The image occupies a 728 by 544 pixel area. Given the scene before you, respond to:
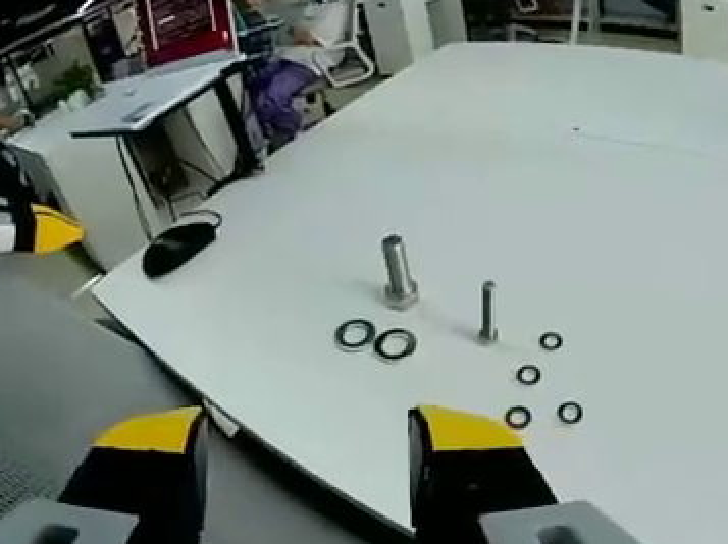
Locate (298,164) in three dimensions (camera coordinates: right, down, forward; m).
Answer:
(-0.107, -0.180, 0.695)

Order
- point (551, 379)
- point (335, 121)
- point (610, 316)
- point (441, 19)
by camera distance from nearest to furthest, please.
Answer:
1. point (551, 379)
2. point (610, 316)
3. point (335, 121)
4. point (441, 19)

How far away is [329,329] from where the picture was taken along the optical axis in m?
0.393

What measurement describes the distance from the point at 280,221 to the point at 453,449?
503mm

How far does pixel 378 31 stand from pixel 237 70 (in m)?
3.439

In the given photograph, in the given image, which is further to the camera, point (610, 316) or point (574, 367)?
point (610, 316)

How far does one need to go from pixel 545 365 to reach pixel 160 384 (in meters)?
0.344

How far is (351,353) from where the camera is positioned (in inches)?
14.38

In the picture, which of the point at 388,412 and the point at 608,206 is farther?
the point at 608,206

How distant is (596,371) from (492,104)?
0.580m

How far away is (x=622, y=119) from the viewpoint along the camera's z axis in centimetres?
58.9

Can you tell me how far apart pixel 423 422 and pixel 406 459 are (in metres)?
0.201

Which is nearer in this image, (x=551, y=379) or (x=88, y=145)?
(x=551, y=379)

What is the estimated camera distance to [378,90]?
0.922 meters

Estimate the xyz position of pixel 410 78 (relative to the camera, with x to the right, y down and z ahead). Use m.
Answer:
(0.125, -0.457, 0.954)

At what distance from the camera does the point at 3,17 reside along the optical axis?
3.363 meters

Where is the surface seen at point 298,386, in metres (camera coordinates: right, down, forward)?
(-0.052, 0.096, 0.348)

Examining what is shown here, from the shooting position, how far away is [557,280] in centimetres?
37.8

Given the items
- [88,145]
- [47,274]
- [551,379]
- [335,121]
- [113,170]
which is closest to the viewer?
[551,379]

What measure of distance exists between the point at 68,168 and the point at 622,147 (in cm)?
228.3

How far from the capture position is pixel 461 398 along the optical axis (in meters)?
0.310

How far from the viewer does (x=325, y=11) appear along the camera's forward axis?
223.1 centimetres

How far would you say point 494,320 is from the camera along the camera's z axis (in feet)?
1.092
